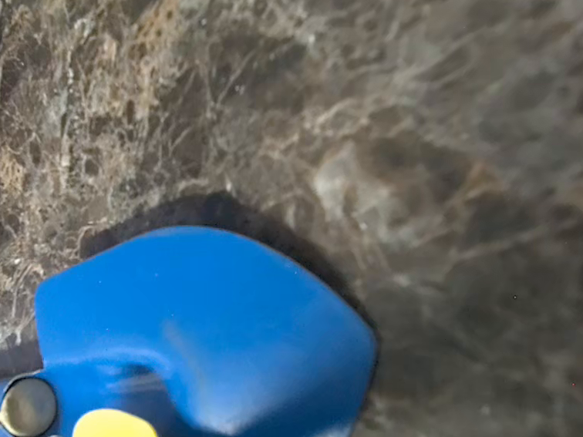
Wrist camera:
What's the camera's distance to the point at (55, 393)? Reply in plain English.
It's about 133 mm away.
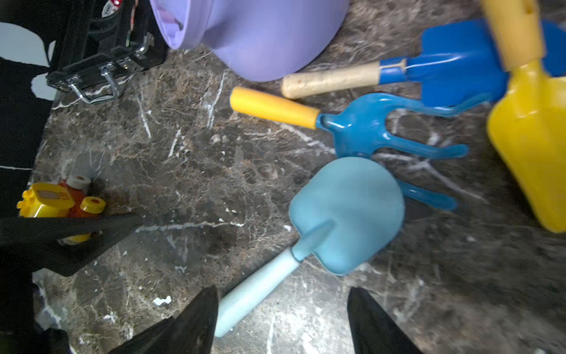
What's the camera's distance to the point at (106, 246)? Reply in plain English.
It's about 181 mm away.
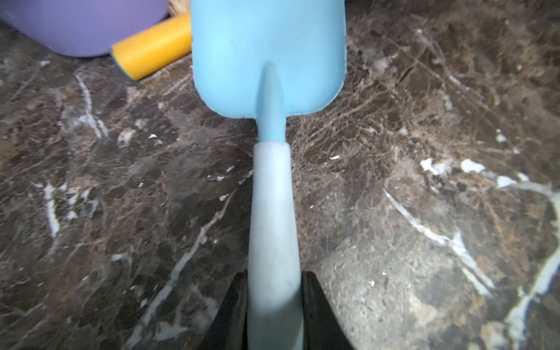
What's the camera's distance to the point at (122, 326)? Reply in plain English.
It's about 119 mm away.
